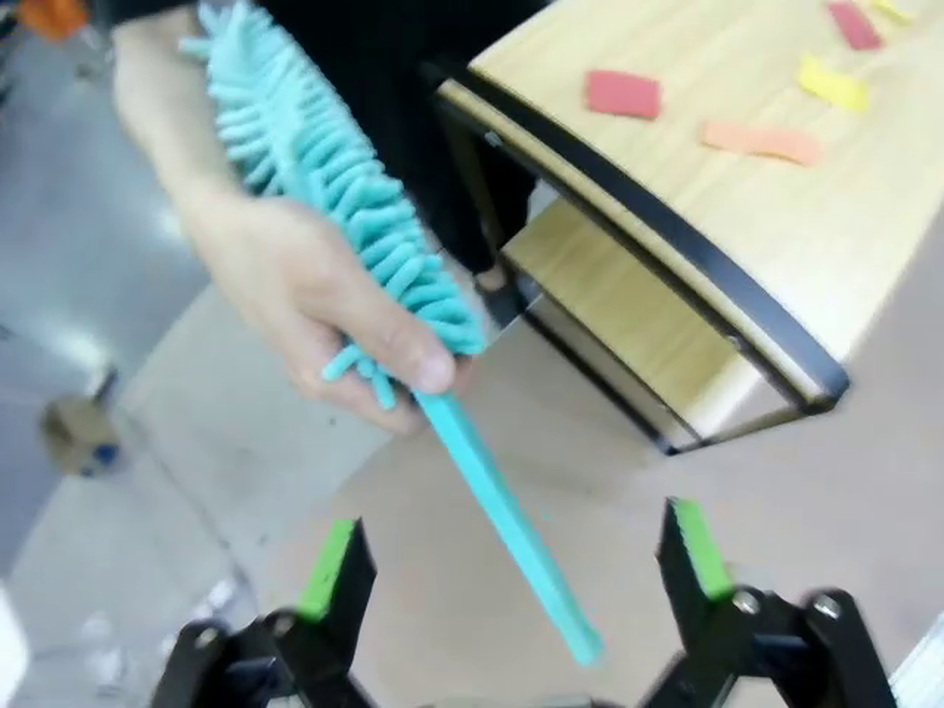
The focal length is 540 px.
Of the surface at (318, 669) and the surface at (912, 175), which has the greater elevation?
The surface at (318, 669).
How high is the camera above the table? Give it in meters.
0.177m.
